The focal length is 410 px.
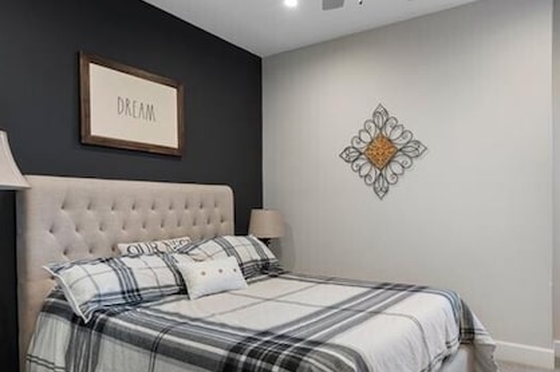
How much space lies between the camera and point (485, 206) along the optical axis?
2.99 m

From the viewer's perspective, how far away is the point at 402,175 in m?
3.44

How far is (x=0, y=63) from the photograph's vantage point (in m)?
2.70

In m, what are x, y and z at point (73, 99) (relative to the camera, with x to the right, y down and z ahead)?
(-1.37, -0.57, 2.99)

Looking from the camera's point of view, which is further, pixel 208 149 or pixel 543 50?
pixel 208 149

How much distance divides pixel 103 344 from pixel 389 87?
2.87m

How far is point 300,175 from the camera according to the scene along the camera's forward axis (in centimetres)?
414

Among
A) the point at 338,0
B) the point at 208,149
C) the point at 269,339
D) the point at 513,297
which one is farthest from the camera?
the point at 208,149

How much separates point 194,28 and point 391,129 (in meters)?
1.95

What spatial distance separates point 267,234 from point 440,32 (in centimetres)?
233

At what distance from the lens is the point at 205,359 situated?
165cm

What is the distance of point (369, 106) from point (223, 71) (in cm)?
145

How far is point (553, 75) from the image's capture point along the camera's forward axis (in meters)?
3.01

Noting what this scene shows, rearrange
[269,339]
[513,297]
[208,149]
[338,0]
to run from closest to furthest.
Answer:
[269,339] → [338,0] → [513,297] → [208,149]

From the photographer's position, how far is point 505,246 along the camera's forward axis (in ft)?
9.50

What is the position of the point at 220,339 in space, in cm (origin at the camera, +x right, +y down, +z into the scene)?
(-24, 65, 173)

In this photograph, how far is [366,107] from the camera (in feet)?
12.1

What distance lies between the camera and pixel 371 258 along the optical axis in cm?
360

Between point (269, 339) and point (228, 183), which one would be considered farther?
point (228, 183)

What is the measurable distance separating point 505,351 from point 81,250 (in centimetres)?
311

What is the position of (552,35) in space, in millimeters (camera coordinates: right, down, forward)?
(2046, -1131, 2889)

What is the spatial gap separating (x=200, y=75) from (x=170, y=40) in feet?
1.22

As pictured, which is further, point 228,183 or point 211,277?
point 228,183
